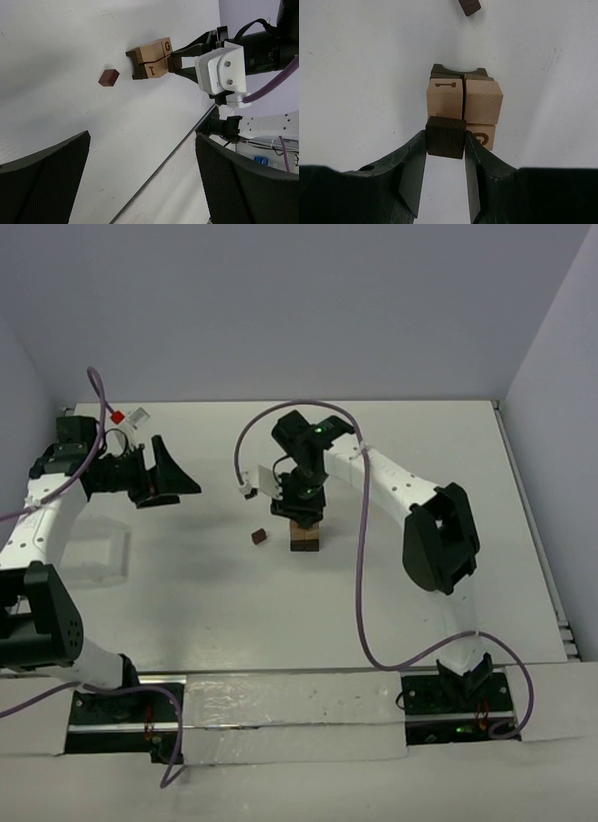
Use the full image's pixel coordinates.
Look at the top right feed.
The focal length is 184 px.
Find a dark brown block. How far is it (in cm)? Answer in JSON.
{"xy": [445, 136], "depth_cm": 13.7}
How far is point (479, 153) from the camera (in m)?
0.094
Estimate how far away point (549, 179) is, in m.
0.032
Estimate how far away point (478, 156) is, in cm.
8.9
